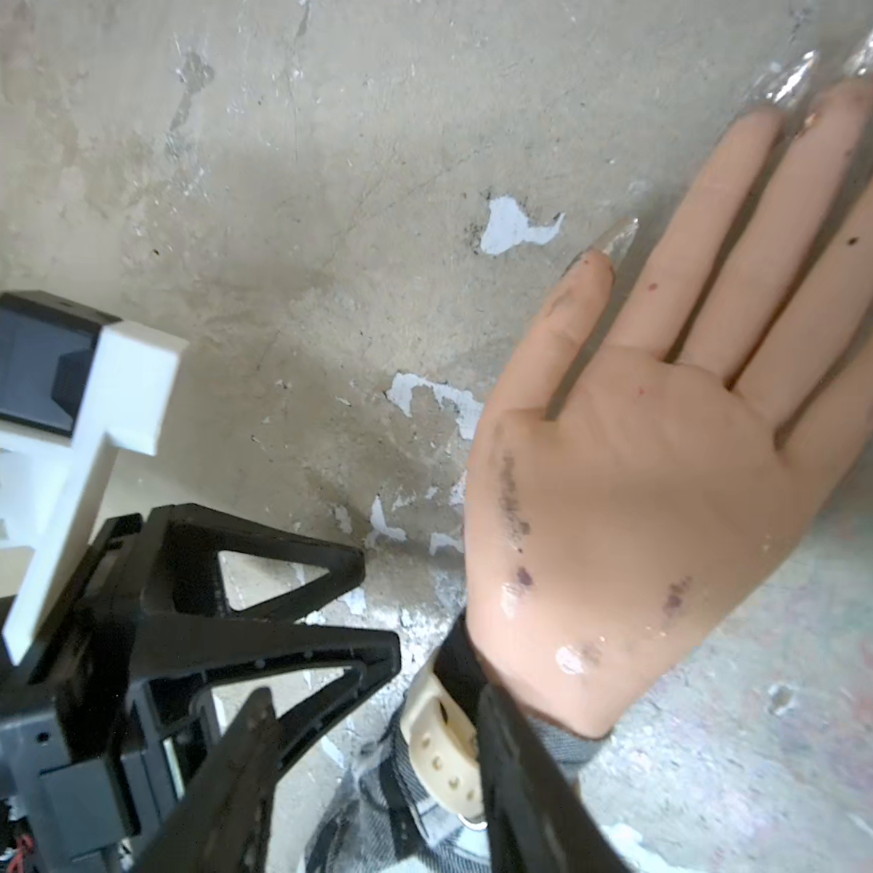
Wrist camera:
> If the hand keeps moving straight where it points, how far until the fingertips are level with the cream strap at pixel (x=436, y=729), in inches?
Something like 1.2 in.
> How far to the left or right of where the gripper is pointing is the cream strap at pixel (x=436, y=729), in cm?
Approximately 1.8 cm to the right.
